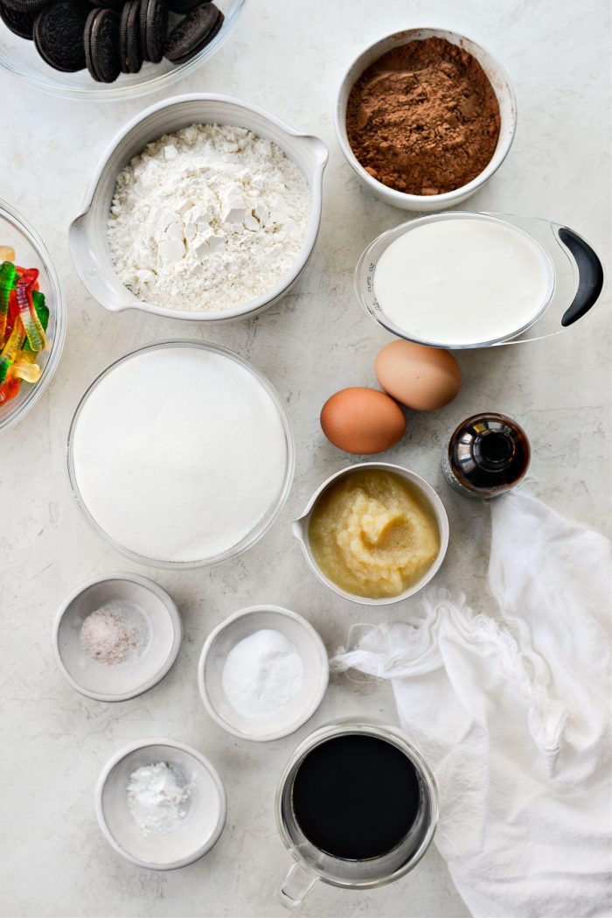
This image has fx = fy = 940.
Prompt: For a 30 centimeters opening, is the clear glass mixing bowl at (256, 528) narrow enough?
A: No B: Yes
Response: B

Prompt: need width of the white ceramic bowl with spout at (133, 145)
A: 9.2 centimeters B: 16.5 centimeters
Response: B

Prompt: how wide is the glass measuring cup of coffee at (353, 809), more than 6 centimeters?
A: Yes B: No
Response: A

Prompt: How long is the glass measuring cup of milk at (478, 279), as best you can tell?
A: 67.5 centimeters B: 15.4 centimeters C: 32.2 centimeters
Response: B

